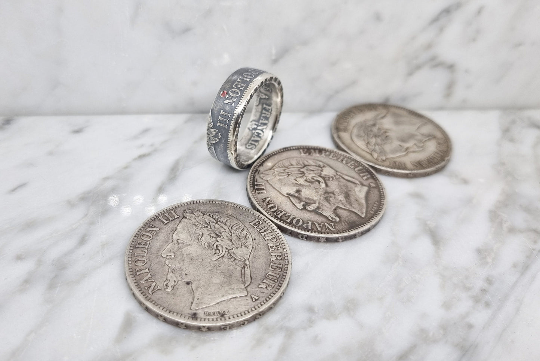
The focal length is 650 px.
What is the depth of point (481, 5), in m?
0.186
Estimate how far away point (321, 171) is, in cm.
17.1
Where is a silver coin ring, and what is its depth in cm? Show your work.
Location: (234, 114)
Opposite edges: (225, 164), (262, 70)
Size in pixels = √((262 - 225)² + (164 - 70)²) = 101 px
Physical size ≈ 2.5 cm
Distance = focal length × physical size / size in pixels = 650 × 2.5 / 101 = 16.1 cm
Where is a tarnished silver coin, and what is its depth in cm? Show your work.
Location: (208, 264)
Opposite edges: (125, 264), (289, 266)
Size in pixels = √((289 - 125)² + (266 - 264)²) = 164 px
Physical size ≈ 3.6 cm
Distance = focal length × physical size / size in pixels = 650 × 3.6 / 164 = 14.3 cm
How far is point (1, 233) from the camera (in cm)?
14.9
